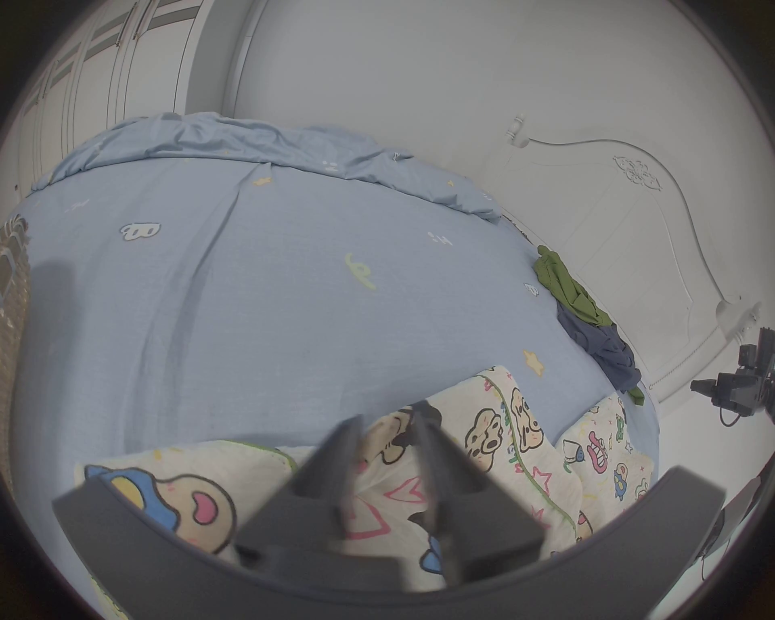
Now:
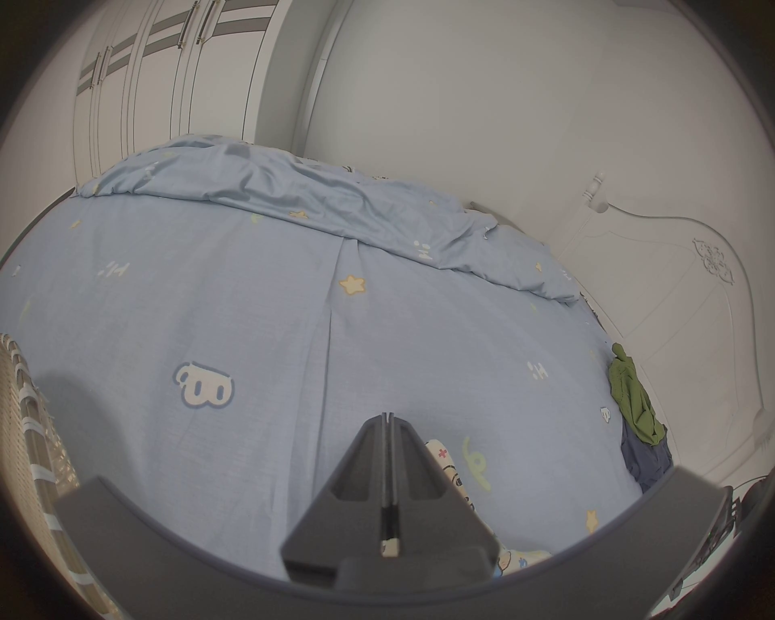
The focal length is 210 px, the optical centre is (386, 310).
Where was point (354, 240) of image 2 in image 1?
[268, 163]
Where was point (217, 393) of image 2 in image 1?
[148, 231]
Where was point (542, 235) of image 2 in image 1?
[471, 178]
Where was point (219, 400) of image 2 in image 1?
[149, 234]
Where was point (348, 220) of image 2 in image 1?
[264, 150]
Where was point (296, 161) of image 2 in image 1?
[220, 117]
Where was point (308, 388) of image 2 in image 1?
[214, 221]
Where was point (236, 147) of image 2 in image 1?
[170, 115]
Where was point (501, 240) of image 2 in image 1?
[411, 163]
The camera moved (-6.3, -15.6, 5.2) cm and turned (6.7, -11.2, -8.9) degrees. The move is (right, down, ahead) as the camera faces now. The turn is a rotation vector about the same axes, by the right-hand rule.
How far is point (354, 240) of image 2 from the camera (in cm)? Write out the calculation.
In image 1: (268, 163)
Lens distortion: too large to triangulate
Depth ≈ 34.4 cm
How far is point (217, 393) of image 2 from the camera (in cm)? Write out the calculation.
In image 1: (148, 231)
Lens distortion: too large to triangulate
Depth ≈ 12.6 cm
